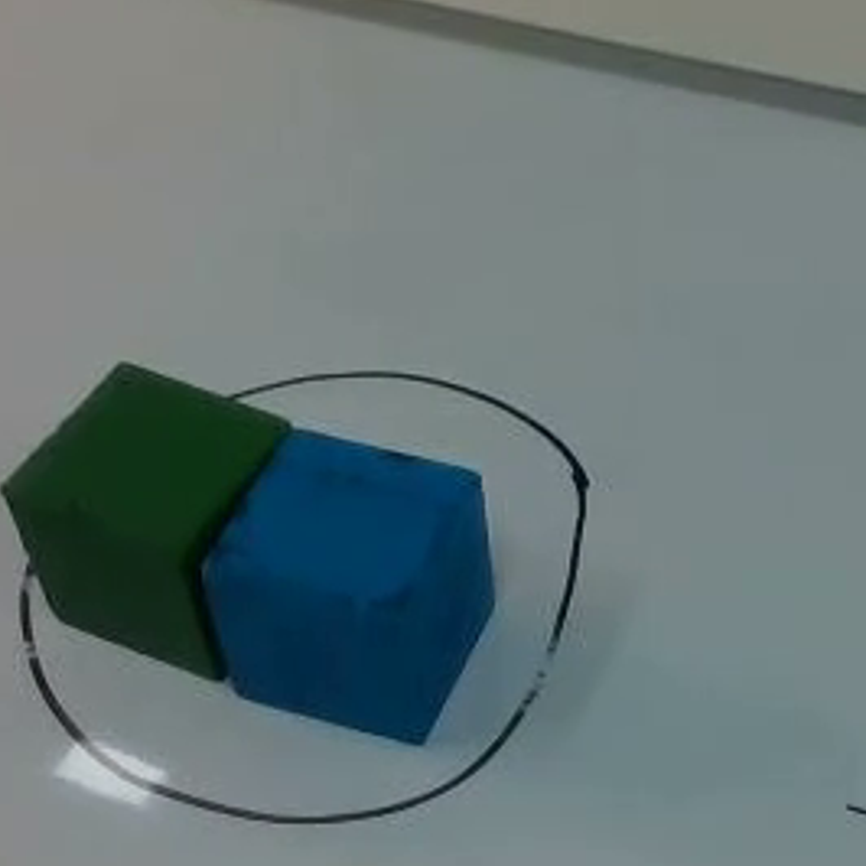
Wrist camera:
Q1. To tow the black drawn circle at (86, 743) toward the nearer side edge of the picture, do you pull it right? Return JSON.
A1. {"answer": "no"}

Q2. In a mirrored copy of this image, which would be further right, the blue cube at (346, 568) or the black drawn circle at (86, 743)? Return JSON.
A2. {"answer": "the black drawn circle"}

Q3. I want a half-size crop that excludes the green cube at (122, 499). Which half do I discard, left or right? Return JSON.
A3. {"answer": "left"}

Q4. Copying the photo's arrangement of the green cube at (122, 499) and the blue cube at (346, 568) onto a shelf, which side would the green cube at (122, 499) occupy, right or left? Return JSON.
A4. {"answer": "left"}

